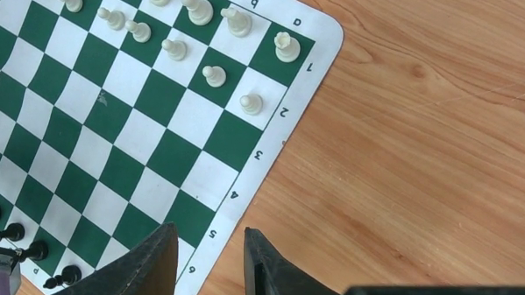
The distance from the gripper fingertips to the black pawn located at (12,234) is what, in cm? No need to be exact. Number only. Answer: 30
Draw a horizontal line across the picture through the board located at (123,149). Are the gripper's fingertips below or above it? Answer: below
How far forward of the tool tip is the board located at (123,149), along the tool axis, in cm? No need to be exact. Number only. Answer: 15
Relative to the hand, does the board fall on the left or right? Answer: left
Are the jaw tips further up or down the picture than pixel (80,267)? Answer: up
